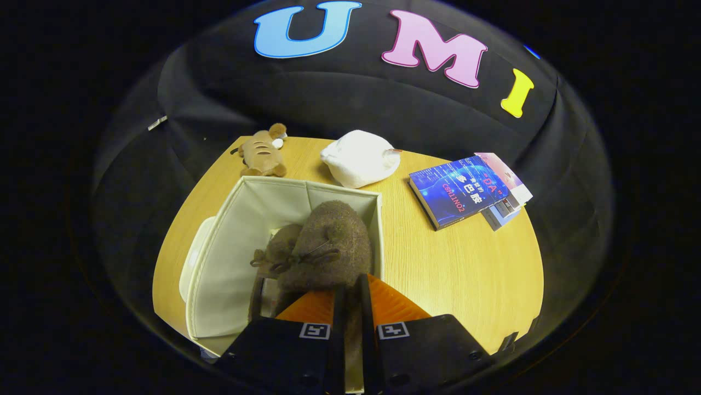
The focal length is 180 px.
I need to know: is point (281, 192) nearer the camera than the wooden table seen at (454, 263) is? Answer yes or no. Yes
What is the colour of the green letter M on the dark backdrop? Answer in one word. Pink
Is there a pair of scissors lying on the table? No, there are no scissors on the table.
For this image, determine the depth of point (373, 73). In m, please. 0.393 m
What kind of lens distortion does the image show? Fisheye, with dark rounded edges
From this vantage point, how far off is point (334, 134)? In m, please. 0.608 m
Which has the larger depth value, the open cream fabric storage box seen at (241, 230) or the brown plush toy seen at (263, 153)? The brown plush toy
